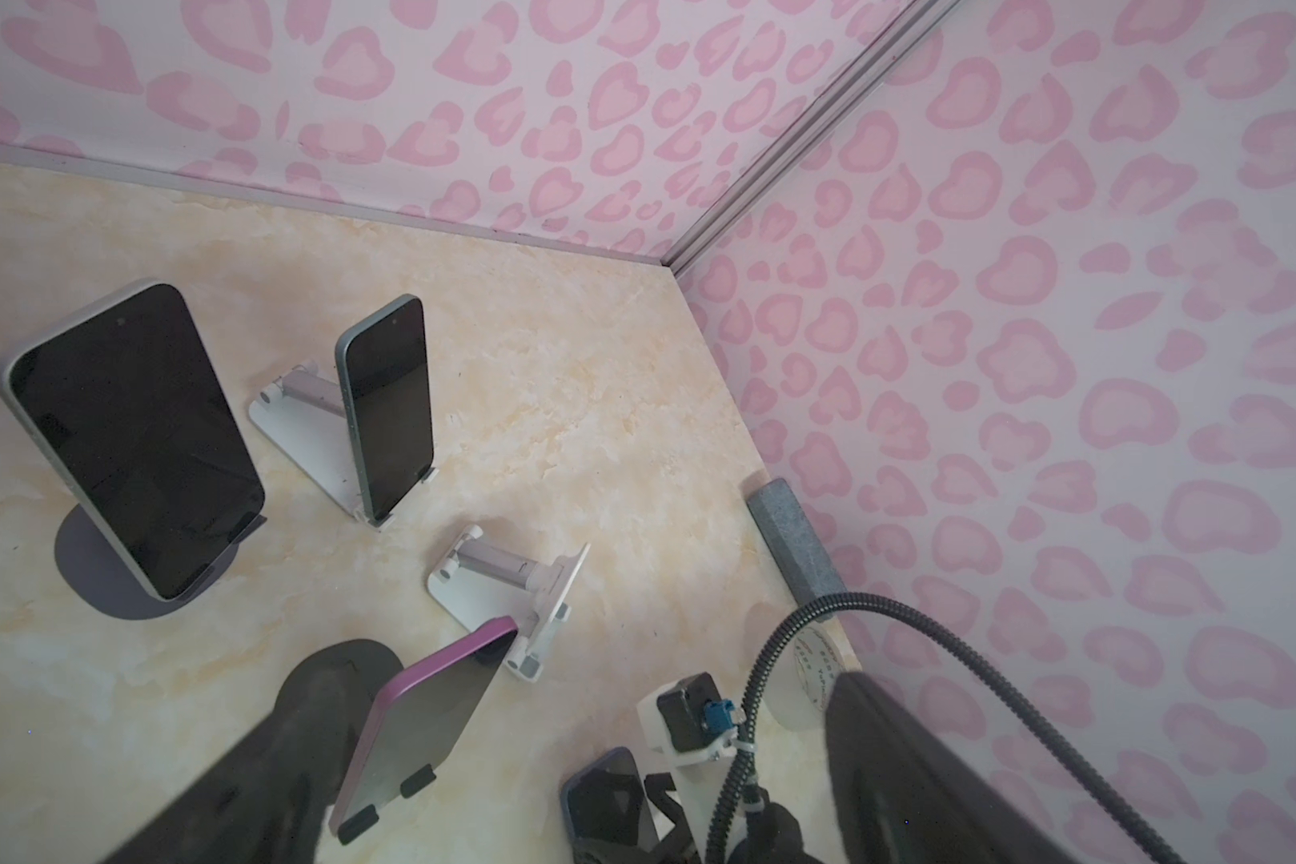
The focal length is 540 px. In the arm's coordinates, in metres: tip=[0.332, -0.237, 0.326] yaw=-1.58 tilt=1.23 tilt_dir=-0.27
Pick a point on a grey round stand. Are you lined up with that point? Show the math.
Grey round stand: pixel (89, 564)
Where the gripper would land if lowered straight down: (251, 801)
Offset right in the picture ≈ -0.119 m
Offset up in the picture ≈ 0.098 m
Picture right, in the arm's axes = (cos(yaw), sin(yaw)) = (cos(-1.58), sin(-1.58)) = (-0.009, -1.000)
Picture up, in the arm's axes = (-sin(yaw), cos(yaw)) = (1.000, -0.009)
Move = offset right × picture right + offset up × picture up = -0.119 × (-0.009, -1.000) + 0.098 × (1.000, -0.009) = (0.099, 0.118) m
Goal = tip + move = (0.332, -0.237) + (0.099, 0.118) = (0.431, -0.119) m
Length of the move = √(0.099² + 0.118²) = 0.154 m
Lined up (within 0.02 m)? 0.154 ≥ 0.02, so no
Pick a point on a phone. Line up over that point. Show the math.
Phone: pixel (110, 387)
Where the gripper would land if lowered straight down: (251, 801)
Offset right in the picture ≈ -0.121 m
Offset up in the picture ≈ 0.119 m
Picture right, in the arm's axes = (cos(yaw), sin(yaw)) = (cos(-1.58), sin(-1.58)) = (-0.009, -1.000)
Picture up, in the arm's axes = (-sin(yaw), cos(yaw)) = (1.000, -0.009)
Move = offset right × picture right + offset up × picture up = -0.121 × (-0.009, -1.000) + 0.119 × (1.000, -0.009) = (0.120, 0.120) m
Goal = tip + move = (0.332, -0.237) + (0.120, 0.120) = (0.452, -0.117) m
Length of the move = √(0.120² + 0.120²) = 0.170 m
Lined up before moving (within 0.02 m)? 0.170 ≥ 0.02, so no
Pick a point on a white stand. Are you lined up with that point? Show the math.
White stand: pixel (484, 584)
Where the gripper would land if lowered straight down: (251, 801)
Offset right in the picture ≈ 0.118 m
Offset up in the picture ≈ 0.135 m
Picture right, in the arm's axes = (cos(yaw), sin(yaw)) = (cos(-1.58), sin(-1.58)) = (-0.009, -1.000)
Picture up, in the arm's axes = (-sin(yaw), cos(yaw)) = (1.000, -0.009)
Move = offset right × picture right + offset up × picture up = 0.118 × (-0.009, -1.000) + 0.135 × (1.000, -0.009) = (0.134, -0.119) m
Goal = tip + move = (0.332, -0.237) + (0.134, -0.119) = (0.466, -0.356) m
Length of the move = √(0.134² + (-0.119)²) = 0.179 m
Lined up (within 0.02 m)? 0.179 ≥ 0.02, so no
